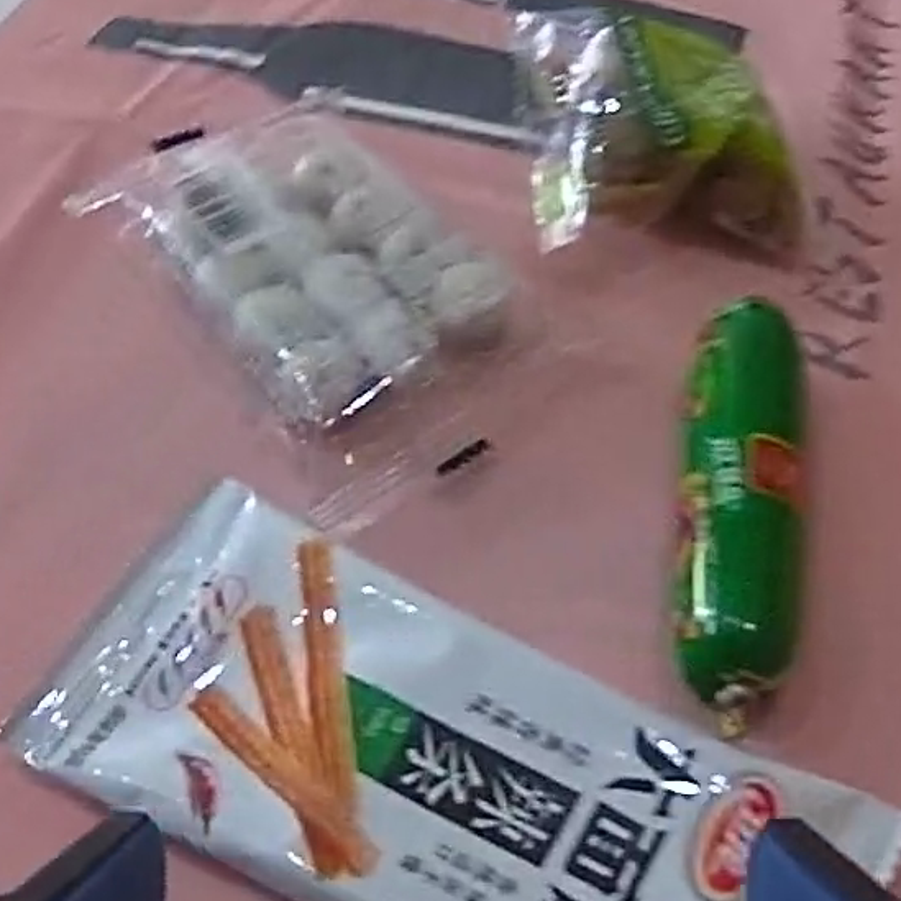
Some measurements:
Considering the gripper fingers open to 9.9 mm, is the green sausage @ x=739, y=491 too wide to fit between them? (yes/no) Yes.
how far and which way, in camera directions (left/right, up/down, forward/back), is the green sausage @ x=739, y=491 from the green bag @ x=658, y=132? [millimeters] 6 mm to the right, then 78 mm down, then 39 mm back.
